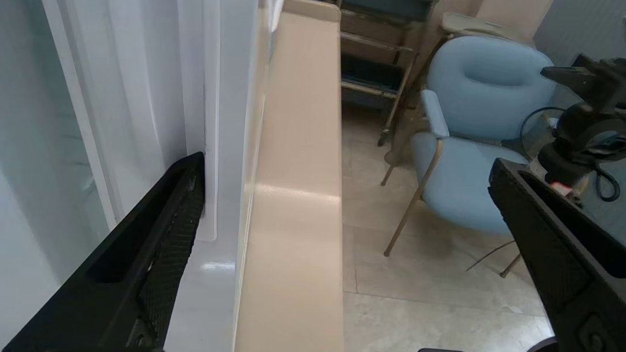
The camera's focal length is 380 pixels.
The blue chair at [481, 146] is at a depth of 1.60 m.
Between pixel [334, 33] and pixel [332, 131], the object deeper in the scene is pixel [334, 33].
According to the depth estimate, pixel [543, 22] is 1.93 m from the camera.
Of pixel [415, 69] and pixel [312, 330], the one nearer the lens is pixel [312, 330].
